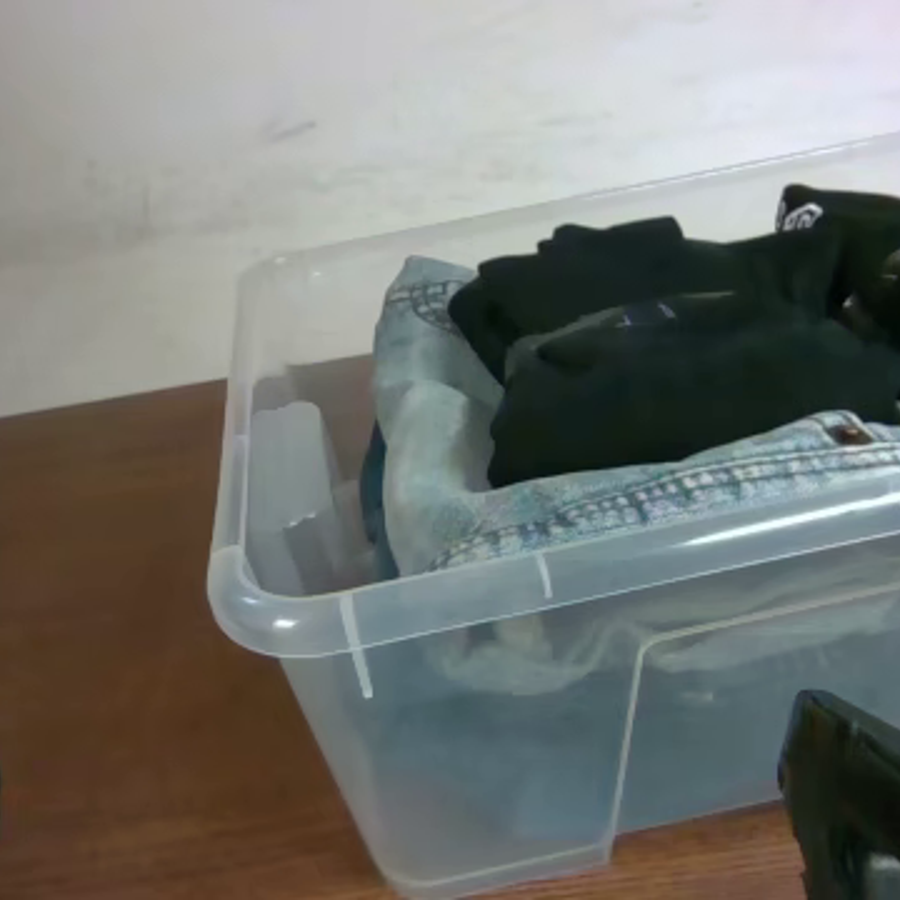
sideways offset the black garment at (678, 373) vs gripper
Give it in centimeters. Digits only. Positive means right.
8.2
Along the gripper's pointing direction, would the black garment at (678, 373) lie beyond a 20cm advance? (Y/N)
N
